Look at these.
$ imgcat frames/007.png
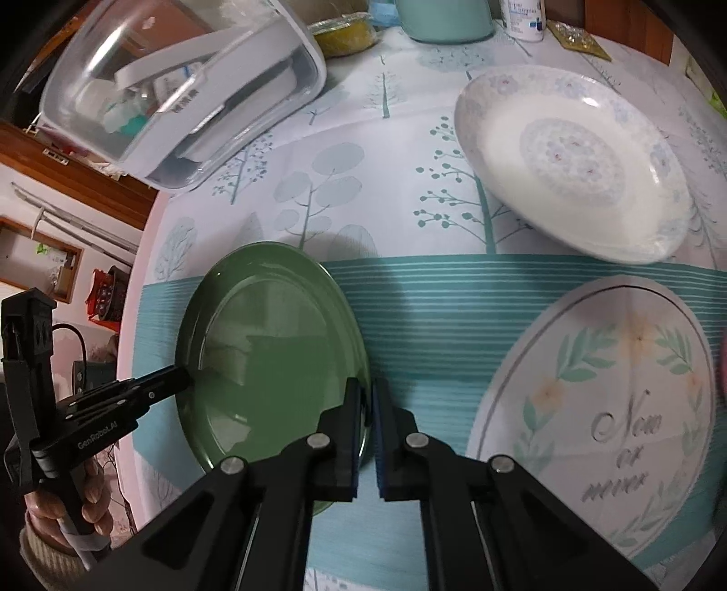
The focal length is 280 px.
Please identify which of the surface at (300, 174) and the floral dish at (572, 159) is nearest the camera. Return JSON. {"estimate": "floral dish at (572, 159)"}
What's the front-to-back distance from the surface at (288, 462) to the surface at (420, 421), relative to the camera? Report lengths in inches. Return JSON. {"estimate_in": 2.9}
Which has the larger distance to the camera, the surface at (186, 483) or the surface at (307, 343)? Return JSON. {"estimate": "surface at (186, 483)"}
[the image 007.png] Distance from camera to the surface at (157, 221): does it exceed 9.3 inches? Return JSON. {"estimate": true}
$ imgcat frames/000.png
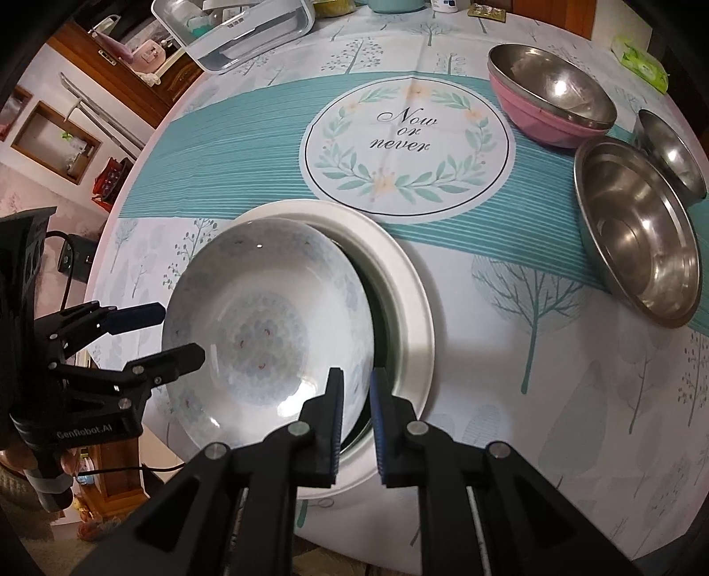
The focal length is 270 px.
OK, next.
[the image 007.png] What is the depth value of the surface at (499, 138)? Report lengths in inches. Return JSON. {"estimate_in": 6.1}
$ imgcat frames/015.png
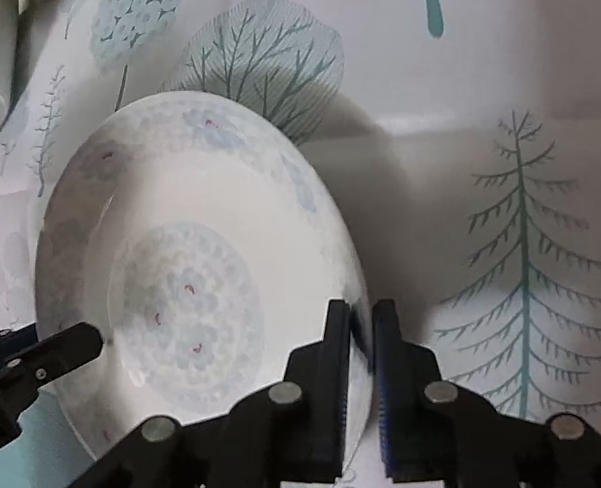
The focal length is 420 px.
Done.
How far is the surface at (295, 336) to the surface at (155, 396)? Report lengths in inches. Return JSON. {"estimate_in": 3.5}
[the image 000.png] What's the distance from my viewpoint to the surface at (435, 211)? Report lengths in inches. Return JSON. {"estimate_in": 7.3}
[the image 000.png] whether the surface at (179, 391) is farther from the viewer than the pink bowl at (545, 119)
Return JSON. {"estimate": true}
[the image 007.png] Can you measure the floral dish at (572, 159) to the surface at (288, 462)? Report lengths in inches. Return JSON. {"estimate_in": 9.2}
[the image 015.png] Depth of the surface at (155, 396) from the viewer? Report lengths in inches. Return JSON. {"estimate_in": 7.3}
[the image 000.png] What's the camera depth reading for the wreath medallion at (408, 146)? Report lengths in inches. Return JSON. {"estimate_in": 8.0}
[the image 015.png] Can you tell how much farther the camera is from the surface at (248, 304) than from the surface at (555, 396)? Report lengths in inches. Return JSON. {"estimate_in": 1.8}
